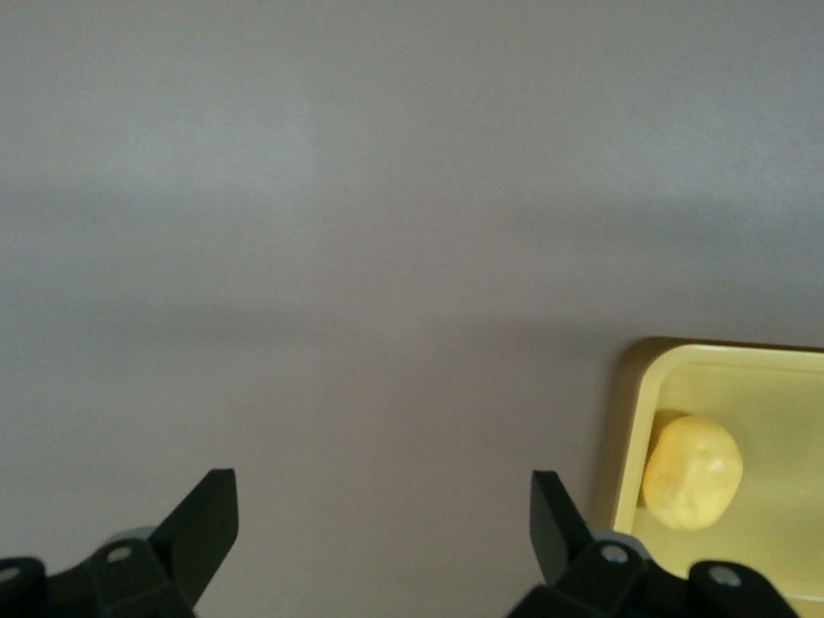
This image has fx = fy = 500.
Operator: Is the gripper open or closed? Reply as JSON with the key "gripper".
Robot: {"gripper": "open"}
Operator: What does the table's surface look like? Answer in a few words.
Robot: Plain grey with a soft sheen
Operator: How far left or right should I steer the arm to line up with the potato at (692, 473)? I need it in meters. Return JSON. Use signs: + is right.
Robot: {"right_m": 0.214}
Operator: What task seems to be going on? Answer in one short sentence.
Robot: A gripper seems to be moving a potato-like object into or out of a yellow tray.
